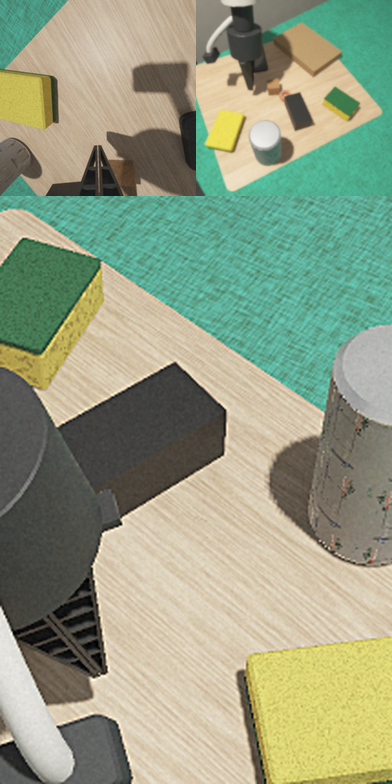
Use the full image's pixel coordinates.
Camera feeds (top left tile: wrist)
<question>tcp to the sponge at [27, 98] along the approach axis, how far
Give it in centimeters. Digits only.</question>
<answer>3.2</answer>
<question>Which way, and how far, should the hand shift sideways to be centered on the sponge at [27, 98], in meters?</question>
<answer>left: 0.082</answer>
